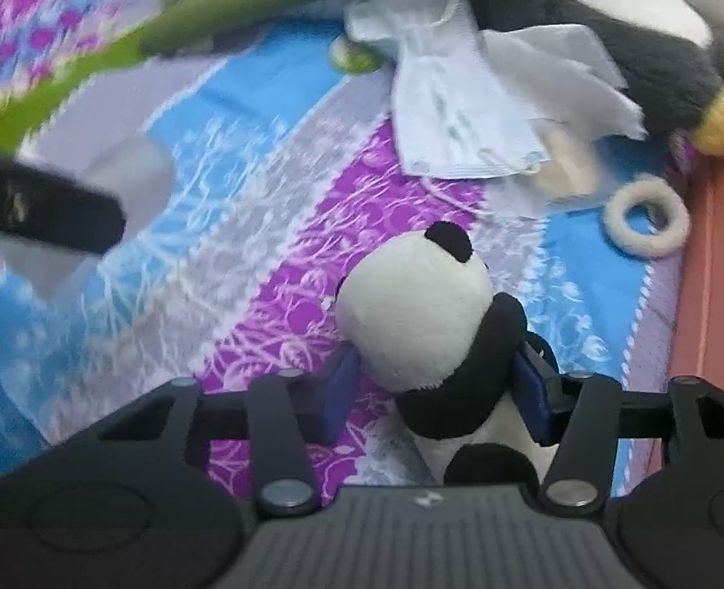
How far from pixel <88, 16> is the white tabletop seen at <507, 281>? I can't see the white tabletop here.
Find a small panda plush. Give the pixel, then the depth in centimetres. <430, 323>, 13.6 centimeters
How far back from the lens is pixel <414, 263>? Close to 14.0 centimeters.
